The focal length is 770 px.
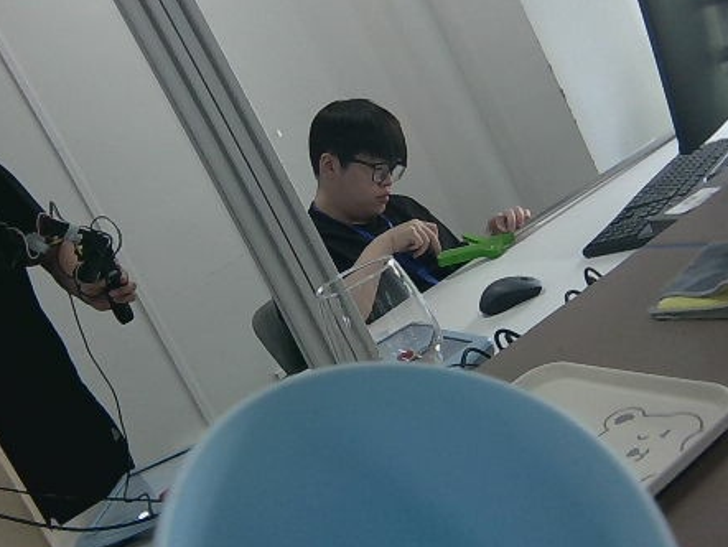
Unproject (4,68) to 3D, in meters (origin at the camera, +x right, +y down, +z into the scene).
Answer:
(-1.129, -0.643, 2.335)

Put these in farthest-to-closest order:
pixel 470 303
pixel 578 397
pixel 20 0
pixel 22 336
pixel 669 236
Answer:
pixel 20 0
pixel 22 336
pixel 470 303
pixel 669 236
pixel 578 397

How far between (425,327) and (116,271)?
39.46 inches

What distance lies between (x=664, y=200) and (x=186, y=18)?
951 millimetres

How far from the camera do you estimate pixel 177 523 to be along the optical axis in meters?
0.165

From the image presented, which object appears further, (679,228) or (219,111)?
(679,228)

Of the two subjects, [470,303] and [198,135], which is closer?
[198,135]

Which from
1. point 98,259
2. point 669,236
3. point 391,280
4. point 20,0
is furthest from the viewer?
point 20,0

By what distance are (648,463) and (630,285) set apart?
34.4 centimetres

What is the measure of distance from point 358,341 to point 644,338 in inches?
12.06

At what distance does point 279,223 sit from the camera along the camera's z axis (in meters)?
0.705

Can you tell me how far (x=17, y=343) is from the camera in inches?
60.76

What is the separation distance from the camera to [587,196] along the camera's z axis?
1.684 meters

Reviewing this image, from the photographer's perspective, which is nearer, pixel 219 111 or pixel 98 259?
pixel 219 111

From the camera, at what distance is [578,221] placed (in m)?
1.540

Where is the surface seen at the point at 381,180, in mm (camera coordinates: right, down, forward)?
(38, -206, 1689)

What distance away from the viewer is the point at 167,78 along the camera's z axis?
0.671 meters

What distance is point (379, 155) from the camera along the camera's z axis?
1667mm

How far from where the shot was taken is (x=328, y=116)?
1688 millimetres

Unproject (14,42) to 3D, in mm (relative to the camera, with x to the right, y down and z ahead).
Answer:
(-1105, -731, 2347)

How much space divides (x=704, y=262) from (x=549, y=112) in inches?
72.21

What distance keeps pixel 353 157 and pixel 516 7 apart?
1082 mm

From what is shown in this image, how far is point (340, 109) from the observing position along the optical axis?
1.692m
